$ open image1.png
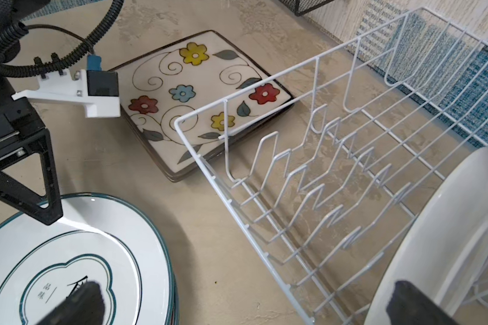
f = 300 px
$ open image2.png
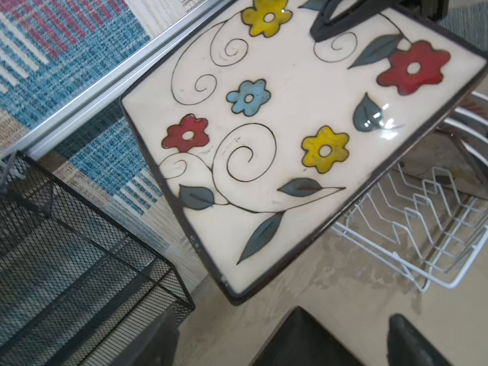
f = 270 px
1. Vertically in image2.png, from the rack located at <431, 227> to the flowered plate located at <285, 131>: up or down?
up
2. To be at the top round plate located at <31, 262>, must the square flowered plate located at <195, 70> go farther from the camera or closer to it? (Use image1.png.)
closer
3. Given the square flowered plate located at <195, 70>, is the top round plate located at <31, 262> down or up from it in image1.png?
down
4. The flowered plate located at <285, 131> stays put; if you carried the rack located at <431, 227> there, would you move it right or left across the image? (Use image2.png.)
left
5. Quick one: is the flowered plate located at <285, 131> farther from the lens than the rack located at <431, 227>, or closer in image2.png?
closer
